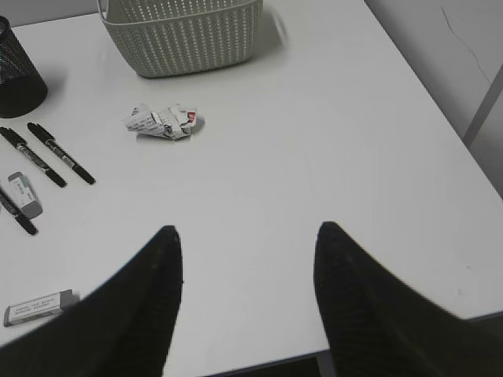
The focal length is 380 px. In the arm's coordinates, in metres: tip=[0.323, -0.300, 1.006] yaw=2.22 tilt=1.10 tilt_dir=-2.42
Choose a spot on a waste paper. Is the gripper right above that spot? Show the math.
Waste paper: at (163, 122)
Where the gripper would land: below the picture
Error right in the picture ≈ -0.115 m
Error up in the picture ≈ 0.265 m
Picture right, in the arm's axes = (cos(yaw), sin(yaw)) = (cos(2.22), sin(2.22)) = (-0.605, 0.797)
Picture up, in the arm's axes = (-sin(yaw), cos(yaw)) = (-0.797, -0.605)
Move = error right × picture right + error up × picture up = -0.115 × (-0.605, 0.797) + 0.265 × (-0.797, -0.605) = (-0.142, -0.252) m
Goal = tip + move = (0.323, -0.300) + (-0.142, -0.252) = (0.181, -0.552) m
Length of the move = √((-0.142)² + (-0.252)²) = 0.289 m
Lined up (within 0.02 m)? 0.289 ≥ 0.02, so no
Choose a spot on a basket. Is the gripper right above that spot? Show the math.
Basket: at (180, 35)
Where the gripper would land: below the picture
Error right in the picture ≈ -0.092 m
Error up in the picture ≈ 0.357 m
Picture right, in the arm's axes = (cos(yaw), sin(yaw)) = (cos(2.22), sin(2.22)) = (-0.605, 0.797)
Picture up, in the arm's axes = (-sin(yaw), cos(yaw)) = (-0.797, -0.605)
Move = error right × picture right + error up × picture up = -0.092 × (-0.605, 0.797) + 0.357 × (-0.797, -0.605) = (-0.229, -0.289) m
Goal = tip + move = (0.323, -0.300) + (-0.229, -0.289) = (0.094, -0.589) m
Length of the move = √((-0.229)² + (-0.289)²) = 0.369 m
Lined up (within 0.02 m)? 0.369 ≥ 0.02, so no
